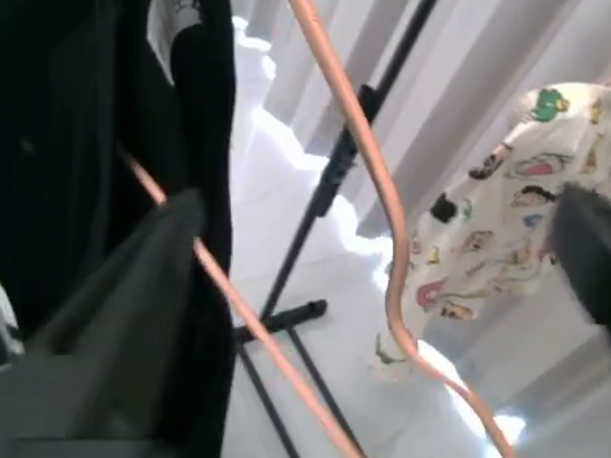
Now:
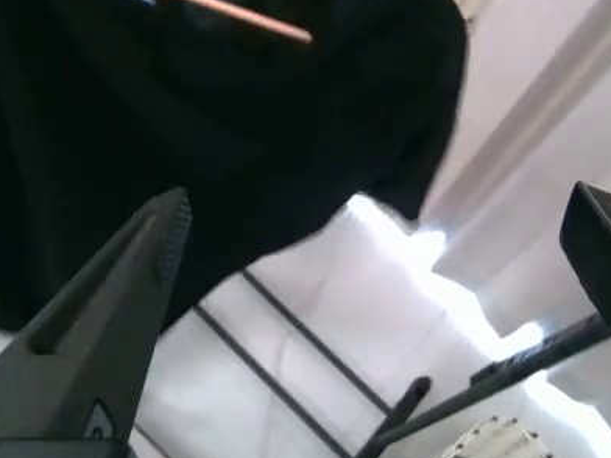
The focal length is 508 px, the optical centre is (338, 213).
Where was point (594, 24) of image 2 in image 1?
out of view
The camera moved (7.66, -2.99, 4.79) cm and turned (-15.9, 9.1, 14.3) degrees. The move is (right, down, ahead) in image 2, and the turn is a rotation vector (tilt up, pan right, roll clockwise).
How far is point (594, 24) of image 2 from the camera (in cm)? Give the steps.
Match in image 1: out of view, so can't triangulate
Depth: about 79.4 cm
